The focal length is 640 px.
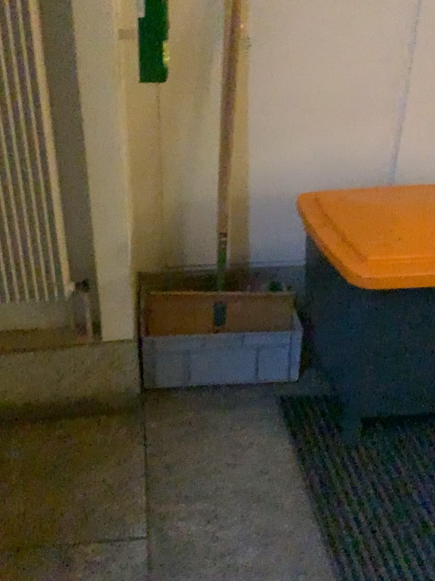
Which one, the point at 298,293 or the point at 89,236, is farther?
the point at 298,293

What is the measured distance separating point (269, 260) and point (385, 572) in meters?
1.24

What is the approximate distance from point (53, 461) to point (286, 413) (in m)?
0.81

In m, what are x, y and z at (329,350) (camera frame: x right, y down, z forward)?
(0.35, 0.19, 2.04)

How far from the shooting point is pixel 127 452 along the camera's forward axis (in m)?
2.08

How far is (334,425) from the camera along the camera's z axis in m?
2.21

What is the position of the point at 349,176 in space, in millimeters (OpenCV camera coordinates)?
(511, -442, 2454)

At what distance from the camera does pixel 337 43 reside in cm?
220

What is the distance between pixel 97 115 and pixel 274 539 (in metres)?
1.28

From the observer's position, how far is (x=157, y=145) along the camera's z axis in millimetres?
2342

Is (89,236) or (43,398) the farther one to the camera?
(43,398)

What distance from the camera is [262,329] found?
2.33 m

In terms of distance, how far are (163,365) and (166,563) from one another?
76 centimetres

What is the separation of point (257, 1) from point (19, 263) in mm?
1167

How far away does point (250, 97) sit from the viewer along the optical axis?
2262 mm

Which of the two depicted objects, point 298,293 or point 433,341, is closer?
point 433,341

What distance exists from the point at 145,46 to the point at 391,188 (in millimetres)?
1011

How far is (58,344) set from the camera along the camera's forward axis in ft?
7.09

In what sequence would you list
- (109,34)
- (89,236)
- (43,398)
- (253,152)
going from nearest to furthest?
(109,34) → (89,236) → (43,398) → (253,152)

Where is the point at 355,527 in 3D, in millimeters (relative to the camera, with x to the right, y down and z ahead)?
(391, 669, 1846)

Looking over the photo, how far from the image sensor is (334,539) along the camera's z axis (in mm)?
1808

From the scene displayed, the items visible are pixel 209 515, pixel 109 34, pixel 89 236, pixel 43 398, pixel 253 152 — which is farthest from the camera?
pixel 253 152

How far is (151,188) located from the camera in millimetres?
2423
